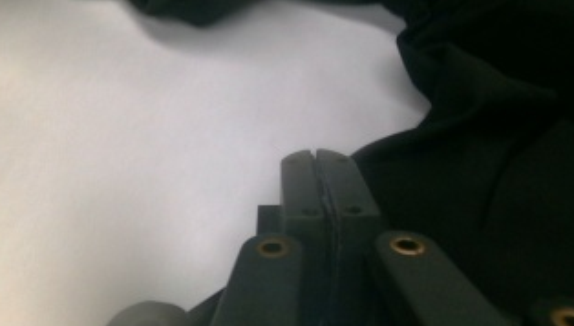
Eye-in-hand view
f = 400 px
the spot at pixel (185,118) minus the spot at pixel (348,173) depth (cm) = 4.3
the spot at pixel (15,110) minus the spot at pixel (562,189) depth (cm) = 4.0
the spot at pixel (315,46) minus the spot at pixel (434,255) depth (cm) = 7.5
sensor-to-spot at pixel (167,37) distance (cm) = 14.6
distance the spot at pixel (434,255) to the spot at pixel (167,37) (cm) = 12.2
